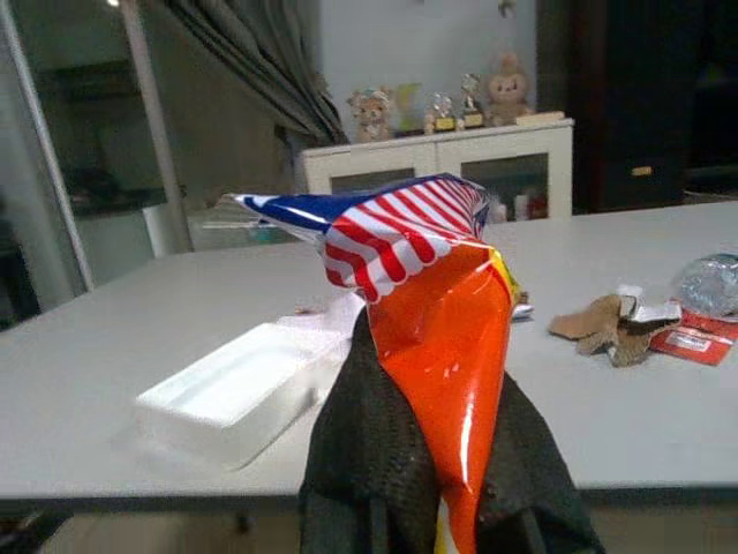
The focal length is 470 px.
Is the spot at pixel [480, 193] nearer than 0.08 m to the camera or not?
no
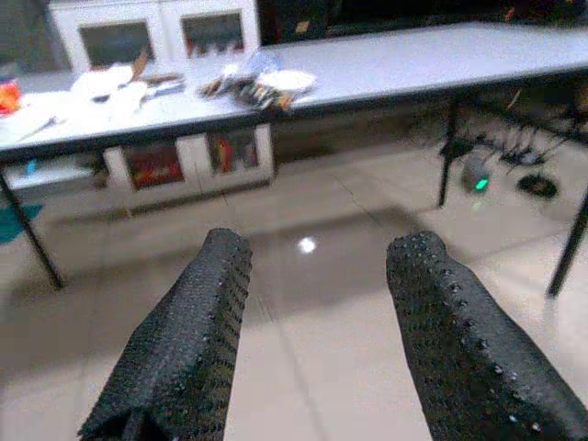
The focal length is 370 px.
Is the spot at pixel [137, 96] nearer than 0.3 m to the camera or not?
no
